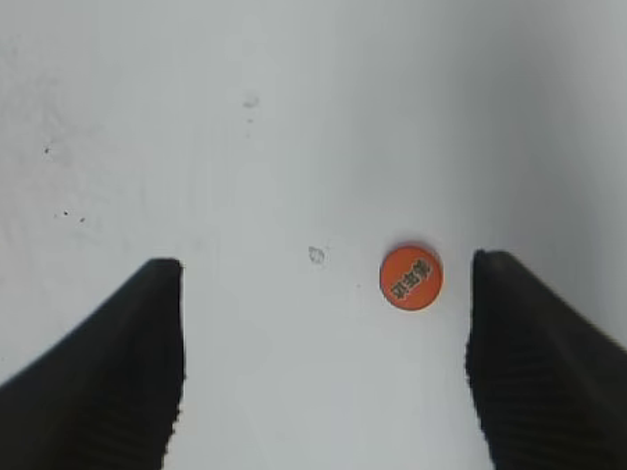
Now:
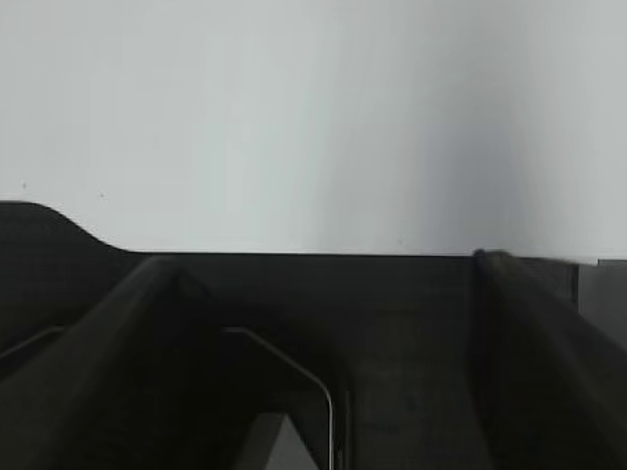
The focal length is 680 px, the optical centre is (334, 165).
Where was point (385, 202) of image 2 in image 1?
out of view
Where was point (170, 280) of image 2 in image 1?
on the gripper
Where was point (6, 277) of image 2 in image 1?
out of view
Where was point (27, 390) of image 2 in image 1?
on the gripper
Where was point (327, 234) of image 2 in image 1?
out of view
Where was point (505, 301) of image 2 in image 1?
on the gripper
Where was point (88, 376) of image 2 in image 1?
on the gripper
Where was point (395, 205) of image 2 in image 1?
out of view
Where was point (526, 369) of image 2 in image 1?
on the gripper
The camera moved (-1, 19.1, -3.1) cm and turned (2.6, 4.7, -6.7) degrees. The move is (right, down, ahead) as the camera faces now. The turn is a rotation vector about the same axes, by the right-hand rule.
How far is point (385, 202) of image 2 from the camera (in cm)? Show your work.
Same point in image 1: out of view, so can't triangulate
Estimated depth ≈ 33.4 cm
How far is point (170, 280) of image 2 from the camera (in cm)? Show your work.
Same point in image 1: it moves with the camera, so can't triangulate
Estimated depth ≈ 10.8 cm
